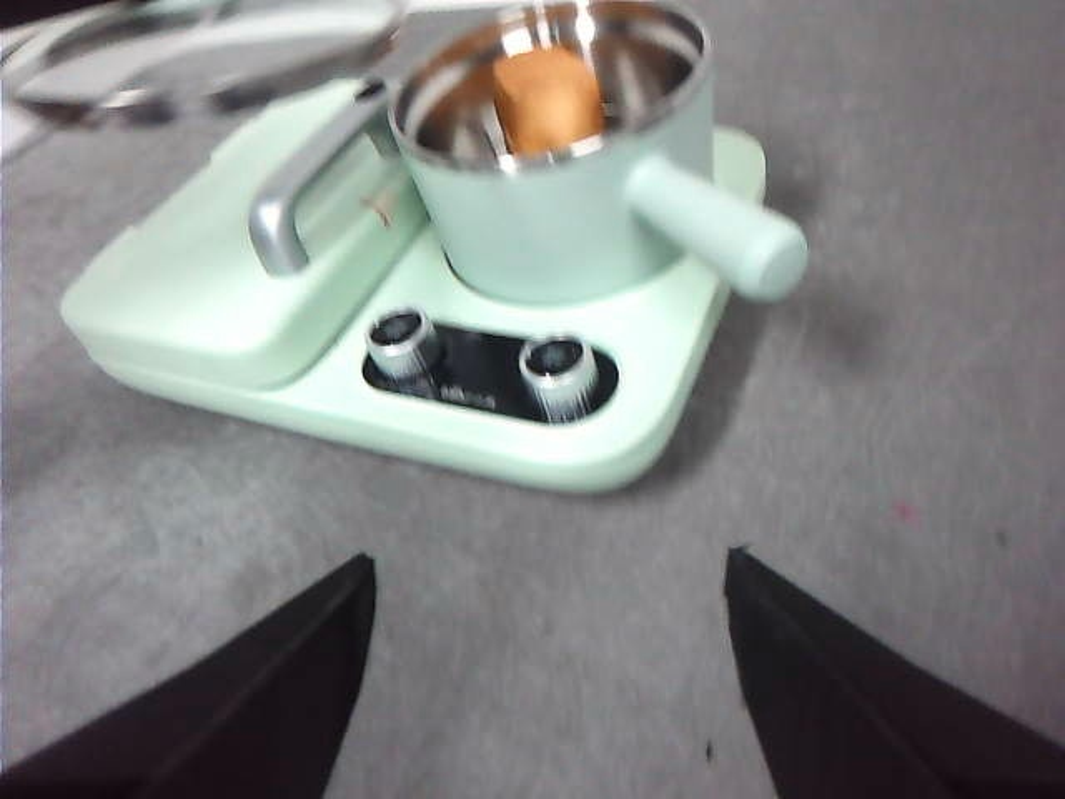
From where the picture was taken, the lid @ 178,298 is about 398 mm away.
The width across the handle @ 756,248 works out to 27 mm.
The distance from the lid @ 178,298 to the handle @ 756,248 is 296 mm.
The camera sees the handle @ 756,248 at a depth of 280 mm.
